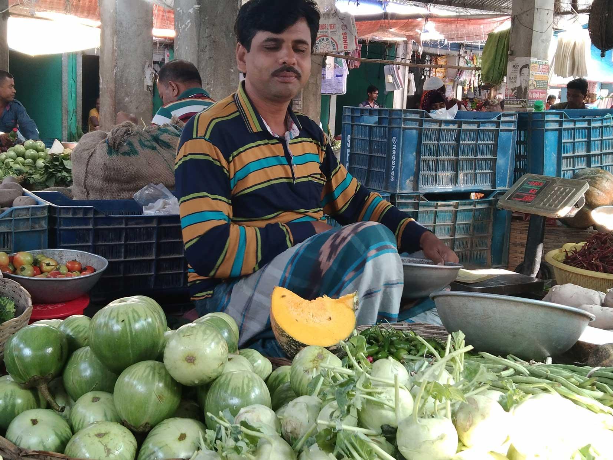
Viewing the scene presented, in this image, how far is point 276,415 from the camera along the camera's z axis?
4.47 feet

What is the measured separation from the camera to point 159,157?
3718 millimetres

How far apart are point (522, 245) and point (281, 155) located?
276 centimetres

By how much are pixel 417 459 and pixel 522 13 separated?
6.34 m

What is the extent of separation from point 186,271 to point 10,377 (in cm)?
199

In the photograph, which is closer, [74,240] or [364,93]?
[74,240]

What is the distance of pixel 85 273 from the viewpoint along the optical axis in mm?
2975

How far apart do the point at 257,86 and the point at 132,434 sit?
1.57 m

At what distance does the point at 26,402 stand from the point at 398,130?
3243mm

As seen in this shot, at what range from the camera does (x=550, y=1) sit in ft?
21.6

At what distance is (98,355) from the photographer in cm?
155

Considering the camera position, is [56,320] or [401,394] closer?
[401,394]

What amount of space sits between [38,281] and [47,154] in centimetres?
366

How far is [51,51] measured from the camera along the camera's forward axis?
482 inches

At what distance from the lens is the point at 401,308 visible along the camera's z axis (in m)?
2.82

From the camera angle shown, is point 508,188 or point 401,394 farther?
point 508,188

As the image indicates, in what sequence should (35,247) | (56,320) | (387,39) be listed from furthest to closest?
(387,39) > (35,247) > (56,320)

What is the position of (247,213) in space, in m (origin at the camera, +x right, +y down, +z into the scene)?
(-0.25, -0.07, 2.60)

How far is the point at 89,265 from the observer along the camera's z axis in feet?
10.6

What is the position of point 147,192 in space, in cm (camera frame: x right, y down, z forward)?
(-92, -22, 364)

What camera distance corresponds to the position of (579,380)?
1525mm

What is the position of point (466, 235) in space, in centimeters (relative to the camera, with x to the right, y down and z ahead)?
(116, 4, 466)

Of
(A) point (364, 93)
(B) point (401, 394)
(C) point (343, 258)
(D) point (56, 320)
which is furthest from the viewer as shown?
(A) point (364, 93)
